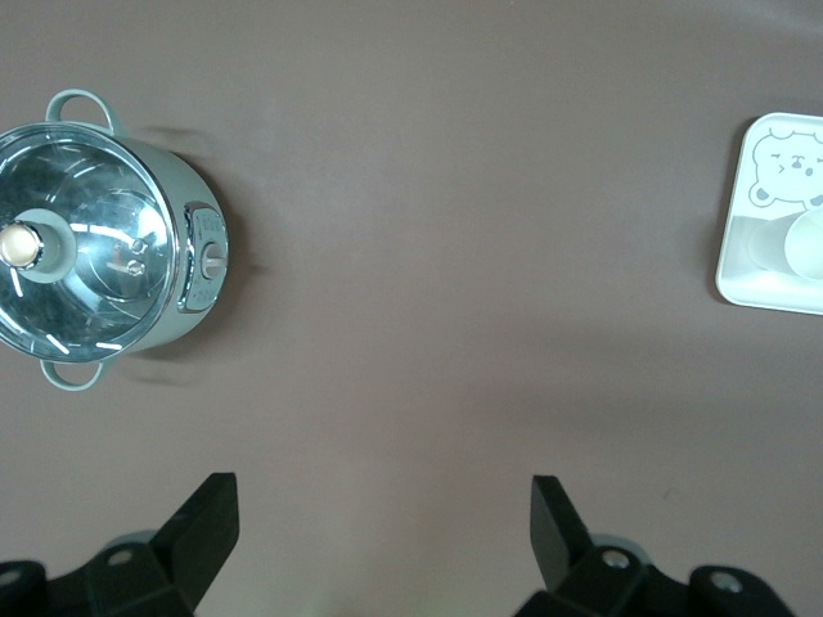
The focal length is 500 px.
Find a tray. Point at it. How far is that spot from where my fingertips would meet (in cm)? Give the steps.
Where the fingertips would meet: at (384, 502), depth ≈ 16.4 cm
Tray: at (759, 291), depth ≈ 58.6 cm
Ahead = object depth - fingertip depth = 58.6 - 16.4 = 42.2 cm
Right of the fingertips ≈ 41.8 cm
Down from the fingertips ≈ -8.9 cm
Total distance = sqrt(ahead^2 + right^2 + down^2) = sqrt(42.2^2 + 41.8^2 + (-8.9)^2) = 60.1 cm
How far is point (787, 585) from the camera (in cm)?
63.8
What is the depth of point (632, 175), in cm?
58.7
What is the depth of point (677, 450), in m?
0.62
